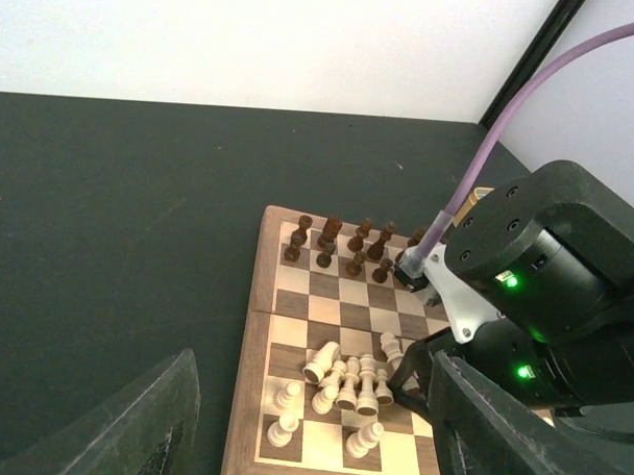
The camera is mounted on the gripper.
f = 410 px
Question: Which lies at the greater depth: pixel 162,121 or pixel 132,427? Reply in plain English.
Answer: Pixel 162,121, I'd say.

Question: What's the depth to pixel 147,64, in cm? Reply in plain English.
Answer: It's roughly 56.1 cm from the lens.

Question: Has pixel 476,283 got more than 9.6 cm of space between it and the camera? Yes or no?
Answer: yes

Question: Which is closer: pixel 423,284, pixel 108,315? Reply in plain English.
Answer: Pixel 423,284 sits closer.

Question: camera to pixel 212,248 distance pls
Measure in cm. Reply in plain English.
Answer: I'd estimate 42.3 cm.

